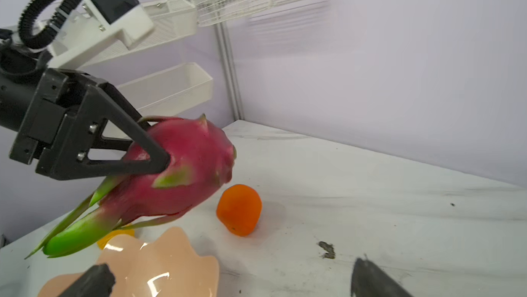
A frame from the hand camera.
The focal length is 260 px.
(1) At a constant speed, which of the orange seen at (239, 206) or the dragon fruit seen at (160, 195) would the camera reach later if heading straight for it?
Solution: the orange
(2) To move the dragon fruit seen at (160, 195) toward the frame edge it is already nearest, should the wrist yaw right or left?
Solution: right
